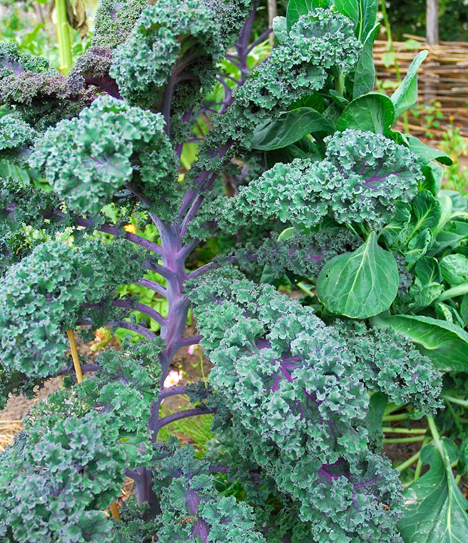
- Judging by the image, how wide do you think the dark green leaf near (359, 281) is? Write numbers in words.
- Twelve centimetres
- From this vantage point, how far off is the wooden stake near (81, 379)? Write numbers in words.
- One hundred thirteen centimetres
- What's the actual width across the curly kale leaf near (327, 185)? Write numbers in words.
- Eleven centimetres
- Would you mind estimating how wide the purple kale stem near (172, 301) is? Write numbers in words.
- Three centimetres
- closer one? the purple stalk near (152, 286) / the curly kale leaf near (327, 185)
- The curly kale leaf
